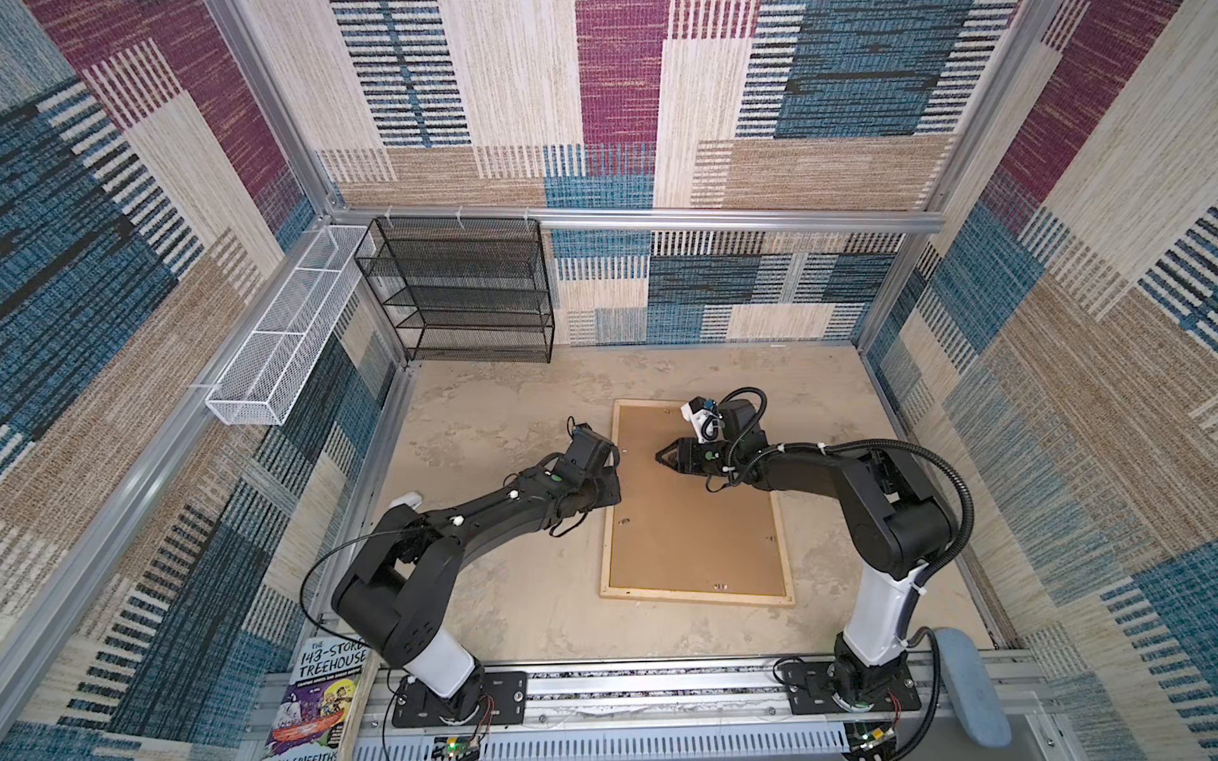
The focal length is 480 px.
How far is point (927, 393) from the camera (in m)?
1.030
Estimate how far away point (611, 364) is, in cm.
120.8
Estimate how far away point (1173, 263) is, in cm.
56.7
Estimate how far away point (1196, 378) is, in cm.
54.8
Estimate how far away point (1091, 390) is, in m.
0.670
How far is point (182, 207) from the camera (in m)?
0.637
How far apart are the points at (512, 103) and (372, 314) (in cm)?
58.5
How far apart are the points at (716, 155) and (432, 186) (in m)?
0.542
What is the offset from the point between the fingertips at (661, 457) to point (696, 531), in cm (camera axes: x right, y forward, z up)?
5.8, -6.9, -13.0
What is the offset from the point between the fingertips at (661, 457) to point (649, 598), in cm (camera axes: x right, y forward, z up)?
-3.4, -13.1, -22.9
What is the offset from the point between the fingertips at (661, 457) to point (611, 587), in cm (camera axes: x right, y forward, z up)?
-10.1, -13.2, -21.0
